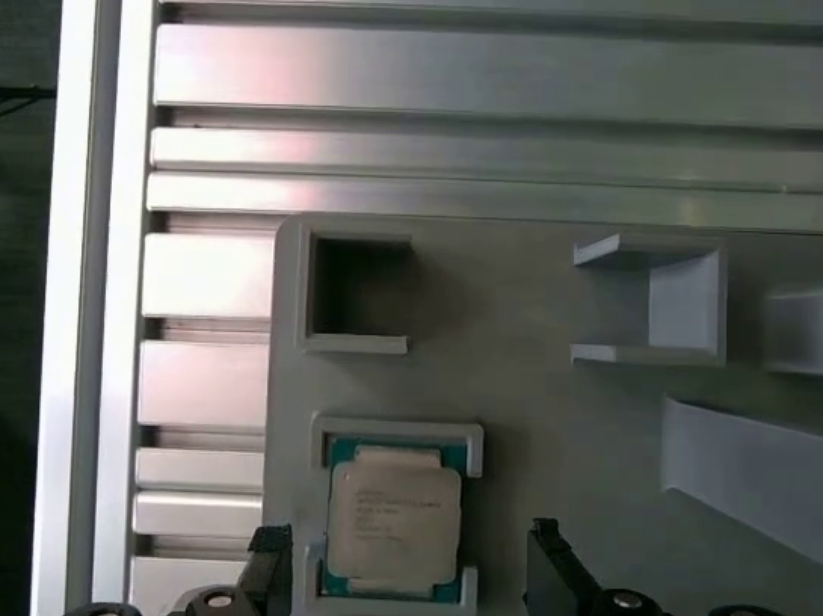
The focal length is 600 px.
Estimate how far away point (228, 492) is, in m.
0.22
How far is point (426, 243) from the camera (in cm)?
21.6
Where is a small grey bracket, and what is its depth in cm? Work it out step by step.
Location: (669, 280)
Edge pixels: (648, 362), (652, 236)
Size in the image = sqrt((652 - 648)^2 + (362 - 236)^2) = 126 px
Physical size ≈ 3.8 cm
Depth = focal length * physical size / size in the image = 600 * 3.8 / 126 = 18.1 cm
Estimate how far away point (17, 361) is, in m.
1.07
